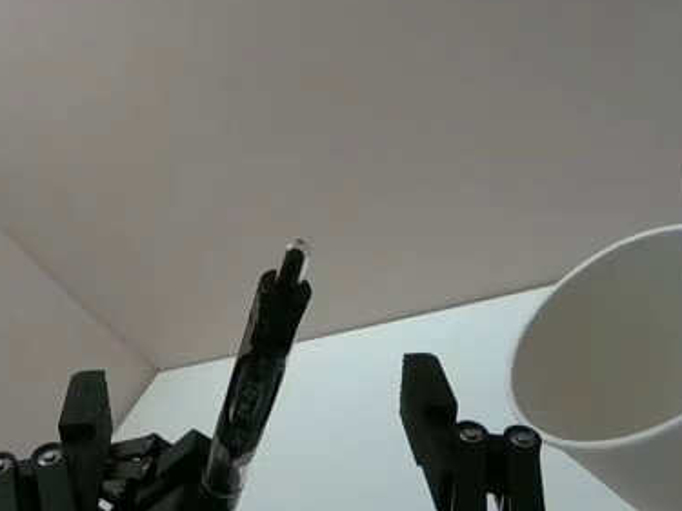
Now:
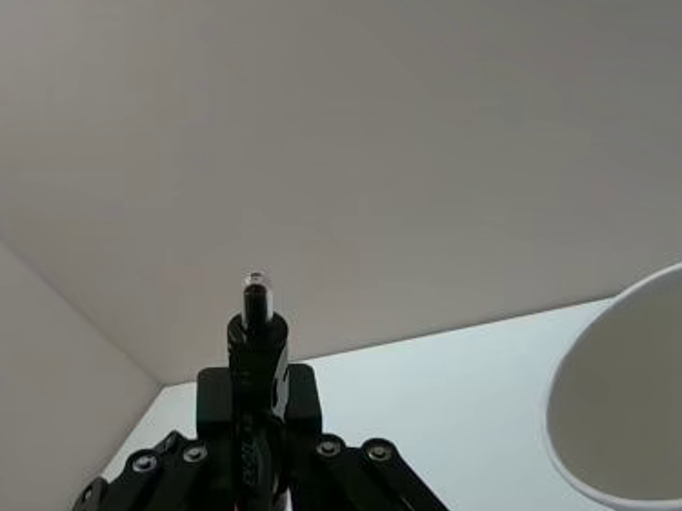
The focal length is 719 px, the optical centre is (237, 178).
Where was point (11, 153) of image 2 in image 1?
[9, 144]
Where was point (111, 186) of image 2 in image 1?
[107, 175]
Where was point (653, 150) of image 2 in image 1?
[620, 135]
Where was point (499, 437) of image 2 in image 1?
[478, 408]
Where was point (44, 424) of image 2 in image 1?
[42, 409]
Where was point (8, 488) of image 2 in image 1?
hidden
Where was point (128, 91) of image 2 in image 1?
[124, 83]
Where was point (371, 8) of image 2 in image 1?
[356, 2]
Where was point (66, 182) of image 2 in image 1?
[63, 172]
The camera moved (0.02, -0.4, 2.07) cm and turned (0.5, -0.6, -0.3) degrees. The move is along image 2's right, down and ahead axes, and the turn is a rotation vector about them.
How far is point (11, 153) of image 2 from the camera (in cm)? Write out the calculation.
Match in image 1: (9, 144)
Lens distortion: small
With the camera's turn undone = (9, 144) rotated by (-0.5, 0.6, 0.3) degrees = (18, 149)
Shift in x = 18 − 11 = 7 px, too small to triangulate
Estimated depth ≈ 67.9 cm
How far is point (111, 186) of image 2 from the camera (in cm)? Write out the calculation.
Match in image 1: (107, 175)
Lens distortion: small
With the camera's turn undone = (107, 175) rotated by (-0.5, 0.6, 0.3) degrees = (115, 181)
Shift in y = 181 − 186 = -5 px, too small to triangulate
Estimated depth ≈ 62.1 cm
